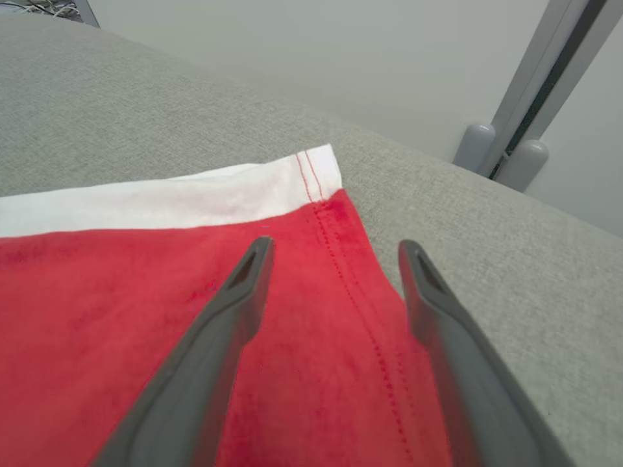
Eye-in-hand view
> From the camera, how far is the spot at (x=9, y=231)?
13.2 cm
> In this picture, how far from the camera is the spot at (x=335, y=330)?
11.1 cm
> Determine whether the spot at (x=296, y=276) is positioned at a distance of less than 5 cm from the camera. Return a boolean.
False
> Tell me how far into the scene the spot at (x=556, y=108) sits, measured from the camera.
34.5 cm
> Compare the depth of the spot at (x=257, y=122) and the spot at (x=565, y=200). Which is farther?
The spot at (x=565, y=200)
